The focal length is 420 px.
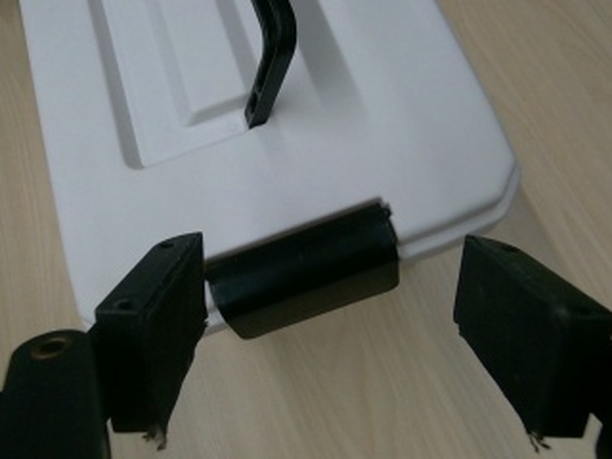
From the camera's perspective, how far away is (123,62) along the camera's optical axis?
18.2 centimetres

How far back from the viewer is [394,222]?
0.489 ft

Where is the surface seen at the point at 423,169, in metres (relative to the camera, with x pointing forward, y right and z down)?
(0.153, 0.043, -0.022)

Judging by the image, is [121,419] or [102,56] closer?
[121,419]

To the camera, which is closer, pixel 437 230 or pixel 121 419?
pixel 121 419

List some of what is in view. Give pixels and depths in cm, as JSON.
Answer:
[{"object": "latch", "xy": [306, 274], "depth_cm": 14.7}, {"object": "lid", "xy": [173, 77], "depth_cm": 17.6}]

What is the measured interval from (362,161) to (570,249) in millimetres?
209

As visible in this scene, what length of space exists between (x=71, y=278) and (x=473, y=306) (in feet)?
0.451

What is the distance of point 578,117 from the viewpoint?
1.018ft

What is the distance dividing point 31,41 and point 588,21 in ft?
1.250

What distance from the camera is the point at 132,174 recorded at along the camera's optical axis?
0.527 feet

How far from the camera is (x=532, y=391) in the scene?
77 mm

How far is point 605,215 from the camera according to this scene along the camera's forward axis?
291 mm

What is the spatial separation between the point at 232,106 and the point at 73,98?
0.070 meters

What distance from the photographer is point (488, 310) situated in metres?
0.091

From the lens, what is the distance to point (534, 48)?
327mm

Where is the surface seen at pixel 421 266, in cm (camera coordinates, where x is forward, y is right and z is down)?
(29.1, 8.0, 2.6)

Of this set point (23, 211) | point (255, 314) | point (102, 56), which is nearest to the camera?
point (255, 314)
